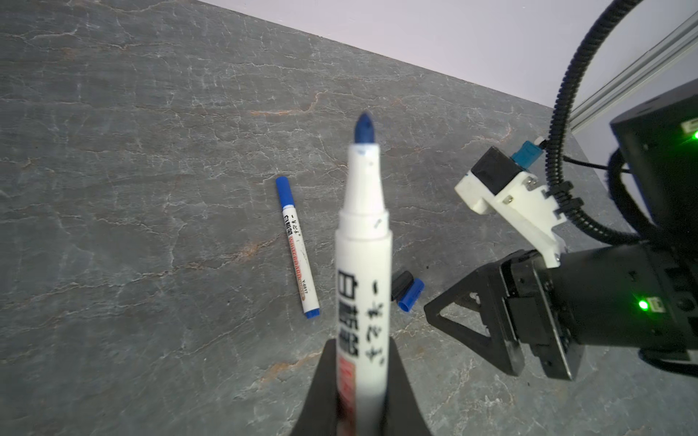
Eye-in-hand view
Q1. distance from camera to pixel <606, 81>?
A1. 563 mm

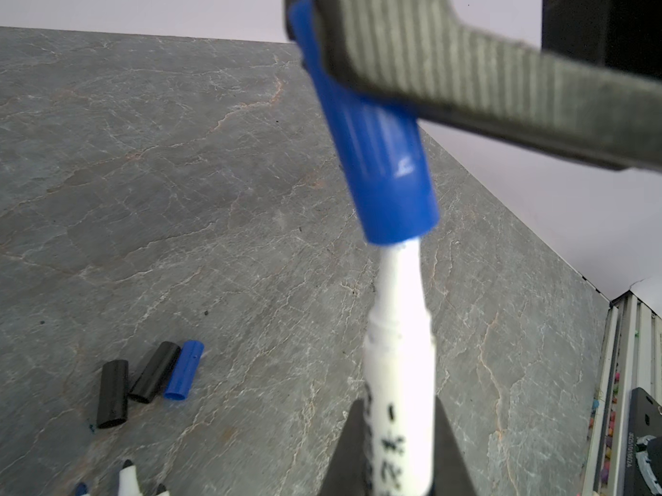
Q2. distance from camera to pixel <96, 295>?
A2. 264 mm

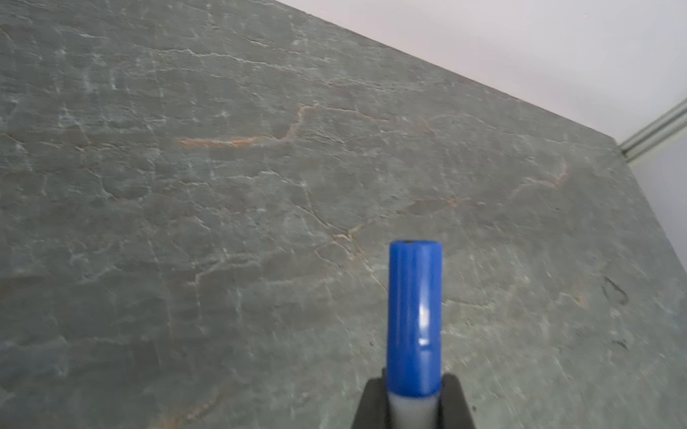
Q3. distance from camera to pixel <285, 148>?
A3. 292 mm

